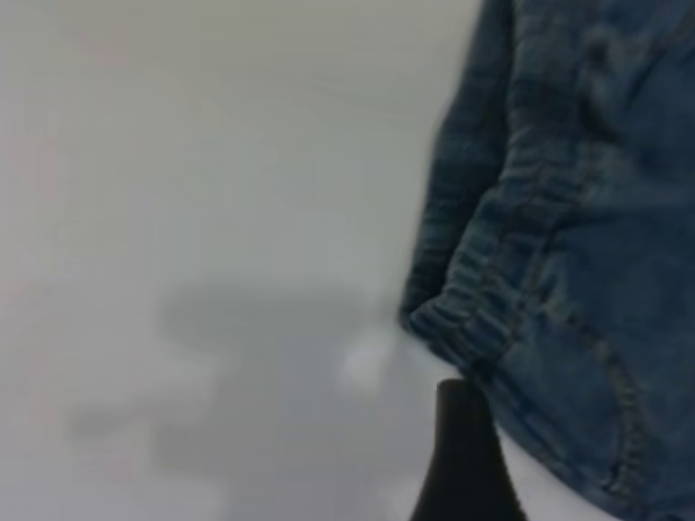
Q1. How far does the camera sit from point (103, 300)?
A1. about 0.309 m

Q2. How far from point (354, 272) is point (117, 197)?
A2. about 0.114 m

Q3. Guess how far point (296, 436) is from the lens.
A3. about 0.294 m

